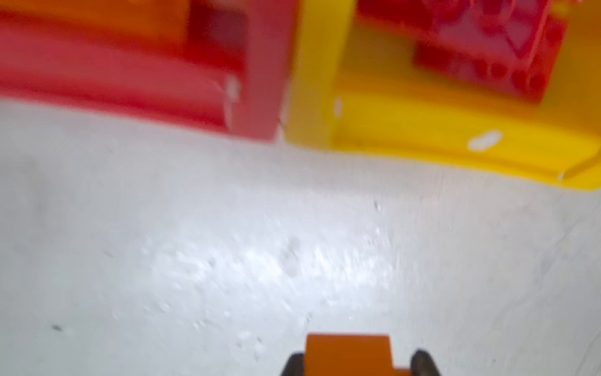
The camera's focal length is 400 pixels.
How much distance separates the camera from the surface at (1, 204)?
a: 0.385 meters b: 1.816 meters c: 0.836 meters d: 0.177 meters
d
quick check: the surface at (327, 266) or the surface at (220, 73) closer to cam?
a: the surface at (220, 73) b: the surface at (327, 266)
a
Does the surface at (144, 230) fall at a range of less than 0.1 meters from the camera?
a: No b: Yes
a
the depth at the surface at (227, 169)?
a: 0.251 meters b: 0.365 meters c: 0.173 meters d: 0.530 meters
c
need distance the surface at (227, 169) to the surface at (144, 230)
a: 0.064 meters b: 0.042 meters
b
